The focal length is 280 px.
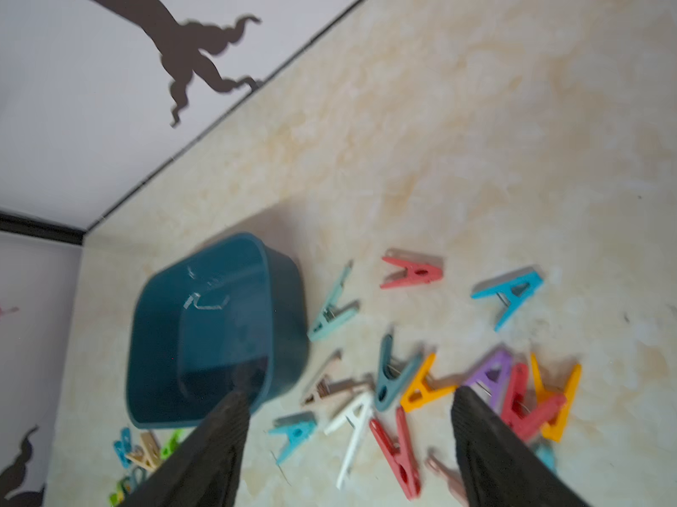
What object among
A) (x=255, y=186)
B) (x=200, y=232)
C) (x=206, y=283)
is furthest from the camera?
(x=200, y=232)

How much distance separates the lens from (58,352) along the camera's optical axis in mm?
681

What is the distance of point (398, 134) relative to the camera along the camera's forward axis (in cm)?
31.2

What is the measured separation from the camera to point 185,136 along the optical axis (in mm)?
561

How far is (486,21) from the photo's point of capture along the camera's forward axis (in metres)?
0.28

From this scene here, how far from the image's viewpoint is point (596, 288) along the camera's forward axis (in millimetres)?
192

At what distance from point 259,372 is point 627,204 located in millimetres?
367

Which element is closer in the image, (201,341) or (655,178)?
(655,178)

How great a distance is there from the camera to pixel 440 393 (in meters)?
0.23

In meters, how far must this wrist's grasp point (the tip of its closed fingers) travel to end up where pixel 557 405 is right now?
0.17

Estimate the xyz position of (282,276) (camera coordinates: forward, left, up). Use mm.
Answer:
(290, 56, -21)

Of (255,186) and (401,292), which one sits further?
(255,186)

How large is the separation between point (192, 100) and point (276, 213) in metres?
0.28

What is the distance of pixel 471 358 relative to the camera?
0.23 metres

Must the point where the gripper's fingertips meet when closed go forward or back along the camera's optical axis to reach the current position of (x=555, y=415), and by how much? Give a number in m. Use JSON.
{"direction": "forward", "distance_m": 0.089}

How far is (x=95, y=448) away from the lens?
508mm

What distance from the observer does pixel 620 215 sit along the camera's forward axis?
193 mm

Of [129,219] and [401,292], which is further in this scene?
[129,219]

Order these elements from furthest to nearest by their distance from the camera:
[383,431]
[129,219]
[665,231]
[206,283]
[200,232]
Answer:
[129,219]
[200,232]
[206,283]
[383,431]
[665,231]

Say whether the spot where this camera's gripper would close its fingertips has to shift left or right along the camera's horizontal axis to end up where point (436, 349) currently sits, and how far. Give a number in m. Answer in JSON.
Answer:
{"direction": "right", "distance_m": 0.079}

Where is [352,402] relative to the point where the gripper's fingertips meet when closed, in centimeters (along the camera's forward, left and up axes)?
(17.5, -0.9, -8.3)

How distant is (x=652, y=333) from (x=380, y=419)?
20.3 centimetres

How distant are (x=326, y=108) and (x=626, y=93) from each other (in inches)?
12.04

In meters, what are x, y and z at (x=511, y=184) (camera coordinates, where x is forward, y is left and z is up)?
(0.237, -0.149, 0.056)

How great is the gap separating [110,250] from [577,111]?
2.795 ft

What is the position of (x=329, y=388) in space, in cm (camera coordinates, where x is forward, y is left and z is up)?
(28.8, 0.9, -12.6)

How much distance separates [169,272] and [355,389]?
0.860 ft
